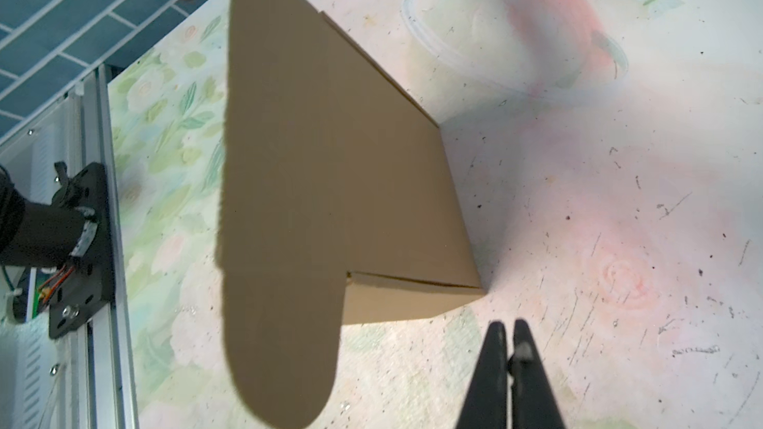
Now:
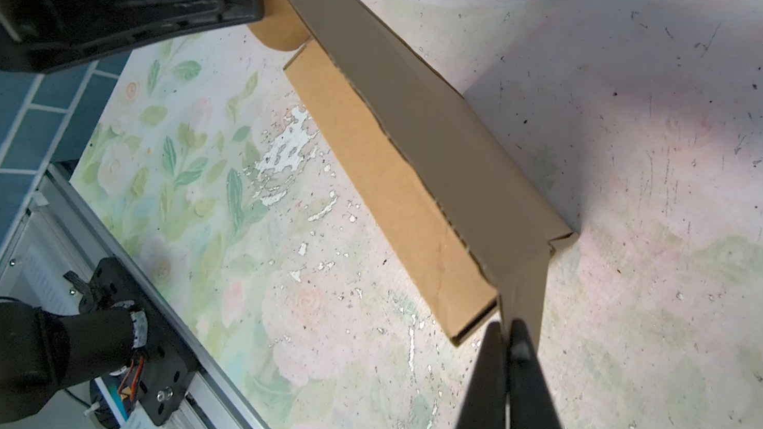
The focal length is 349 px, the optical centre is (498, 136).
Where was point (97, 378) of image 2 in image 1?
[32, 268]
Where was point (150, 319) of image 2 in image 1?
[98, 234]
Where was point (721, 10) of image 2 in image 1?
[694, 182]
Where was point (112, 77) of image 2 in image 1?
[183, 15]
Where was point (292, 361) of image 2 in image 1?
[186, 335]
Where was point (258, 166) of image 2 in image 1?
hidden
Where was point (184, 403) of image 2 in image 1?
[83, 328]
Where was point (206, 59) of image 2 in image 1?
hidden
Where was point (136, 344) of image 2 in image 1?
[74, 252]
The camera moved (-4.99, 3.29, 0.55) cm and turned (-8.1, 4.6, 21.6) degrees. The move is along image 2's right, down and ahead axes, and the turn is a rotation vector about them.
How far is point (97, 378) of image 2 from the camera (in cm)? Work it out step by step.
In image 1: (32, 268)
Lens distortion: small, but non-square pixels can throw off triangulation
Depth ≈ 35.7 cm
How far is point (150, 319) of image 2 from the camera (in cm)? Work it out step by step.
In image 1: (98, 234)
Lens distortion: small, but non-square pixels can throw off triangulation
Depth ≈ 38.5 cm
